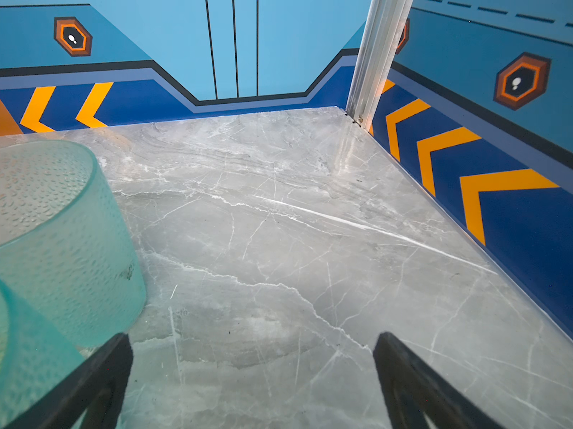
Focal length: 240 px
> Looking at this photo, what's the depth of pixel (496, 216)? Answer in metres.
That's 0.305 metres.
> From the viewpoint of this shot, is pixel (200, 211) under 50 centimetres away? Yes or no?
Yes.
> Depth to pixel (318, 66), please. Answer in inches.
16.8 inches, roughly.
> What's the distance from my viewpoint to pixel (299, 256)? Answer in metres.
Roughly 0.227 metres.
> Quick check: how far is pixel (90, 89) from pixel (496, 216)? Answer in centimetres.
They're about 57.1 centimetres apart.
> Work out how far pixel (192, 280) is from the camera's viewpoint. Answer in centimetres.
19.8 centimetres from the camera.
